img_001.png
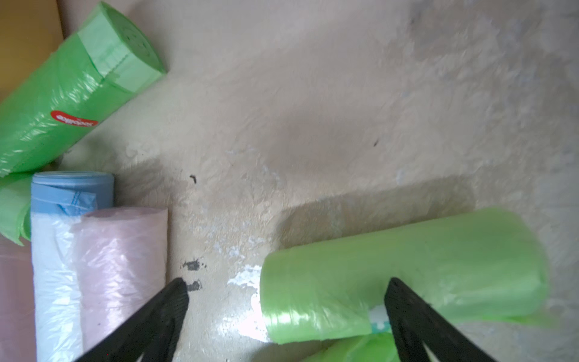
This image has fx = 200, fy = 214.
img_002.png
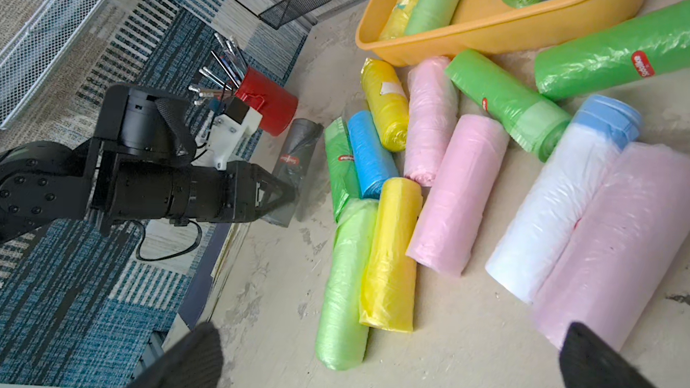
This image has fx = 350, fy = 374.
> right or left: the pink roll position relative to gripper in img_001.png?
left
